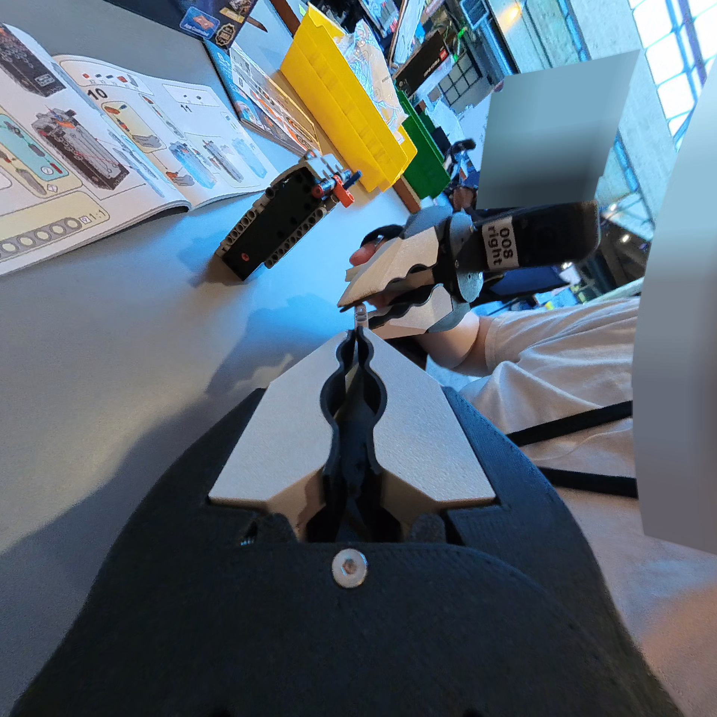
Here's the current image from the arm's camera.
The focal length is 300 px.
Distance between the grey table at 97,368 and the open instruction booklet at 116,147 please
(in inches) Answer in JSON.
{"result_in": 6.1}

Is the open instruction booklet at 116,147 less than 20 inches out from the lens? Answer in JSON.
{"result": true}

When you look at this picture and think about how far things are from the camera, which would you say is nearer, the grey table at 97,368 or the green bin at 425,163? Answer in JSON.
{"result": "grey table"}

